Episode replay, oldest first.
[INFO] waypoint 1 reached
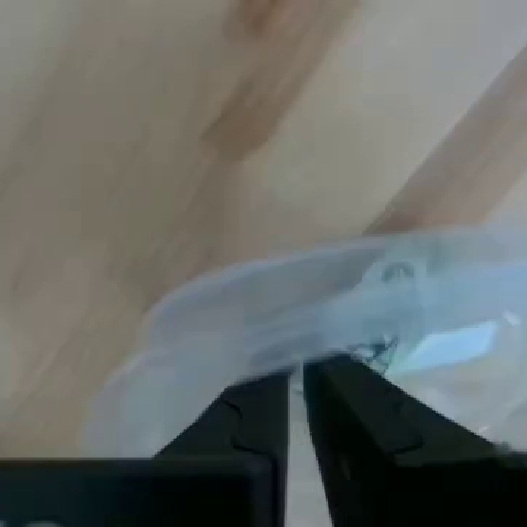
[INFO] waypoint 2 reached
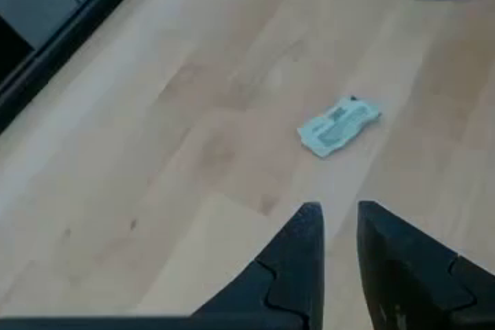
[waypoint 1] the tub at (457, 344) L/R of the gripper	right
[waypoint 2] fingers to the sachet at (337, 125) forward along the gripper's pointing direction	217mm
